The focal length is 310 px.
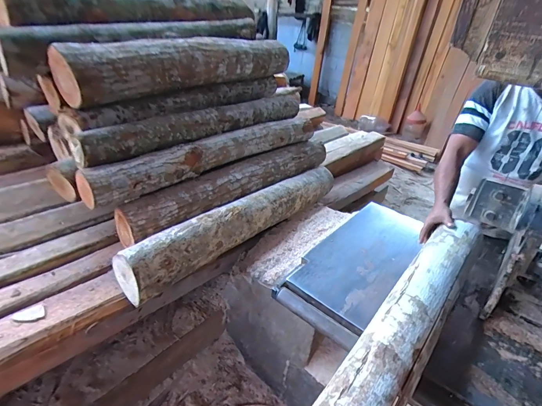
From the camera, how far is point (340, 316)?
0.865m

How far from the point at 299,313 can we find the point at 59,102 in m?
1.020

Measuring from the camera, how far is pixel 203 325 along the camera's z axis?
132.6cm

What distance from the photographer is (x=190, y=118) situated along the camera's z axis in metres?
1.224

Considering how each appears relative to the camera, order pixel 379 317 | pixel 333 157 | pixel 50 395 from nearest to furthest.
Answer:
pixel 379 317 → pixel 50 395 → pixel 333 157

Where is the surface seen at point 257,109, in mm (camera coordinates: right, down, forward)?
(-62, -439, 1476)

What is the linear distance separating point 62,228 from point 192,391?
0.843 m

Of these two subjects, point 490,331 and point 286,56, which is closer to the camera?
point 490,331

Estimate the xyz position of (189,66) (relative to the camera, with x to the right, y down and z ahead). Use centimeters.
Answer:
(-31.9, -53.5, 122.9)

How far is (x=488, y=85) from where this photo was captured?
1.133 m

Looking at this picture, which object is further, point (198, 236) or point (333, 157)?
point (333, 157)

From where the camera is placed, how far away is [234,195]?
131.7cm

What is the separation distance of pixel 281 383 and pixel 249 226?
25.77 inches

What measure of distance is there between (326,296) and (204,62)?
101.1 centimetres

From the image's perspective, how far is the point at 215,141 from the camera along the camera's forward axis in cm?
128.1

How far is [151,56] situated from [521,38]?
1.098 meters

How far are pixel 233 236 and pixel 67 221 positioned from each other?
640mm

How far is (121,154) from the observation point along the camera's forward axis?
1.067 metres

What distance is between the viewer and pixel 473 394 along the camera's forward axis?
2.280ft

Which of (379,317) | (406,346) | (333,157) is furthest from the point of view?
(333,157)

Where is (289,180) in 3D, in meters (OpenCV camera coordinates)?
(0.088, -0.108, 1.479)

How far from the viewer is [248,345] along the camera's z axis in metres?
1.405

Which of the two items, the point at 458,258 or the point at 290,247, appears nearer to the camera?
the point at 458,258
